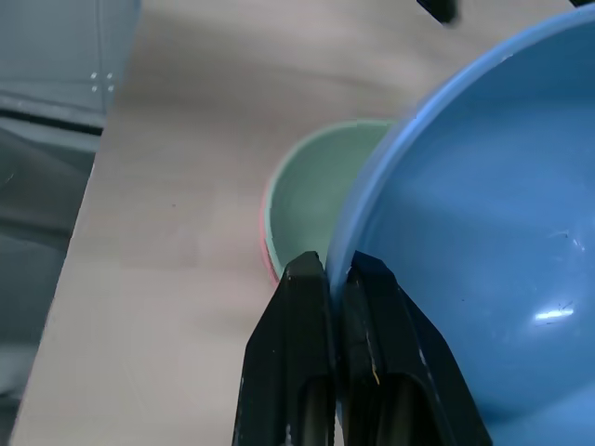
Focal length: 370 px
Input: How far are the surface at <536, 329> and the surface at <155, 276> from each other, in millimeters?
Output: 186mm
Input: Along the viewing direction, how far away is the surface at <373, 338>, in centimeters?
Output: 6.4cm
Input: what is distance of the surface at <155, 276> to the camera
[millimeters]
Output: 212mm
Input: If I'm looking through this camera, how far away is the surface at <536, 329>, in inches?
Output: 5.2in
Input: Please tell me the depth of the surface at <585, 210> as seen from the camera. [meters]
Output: 0.124m
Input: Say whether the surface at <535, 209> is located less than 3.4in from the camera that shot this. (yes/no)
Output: No
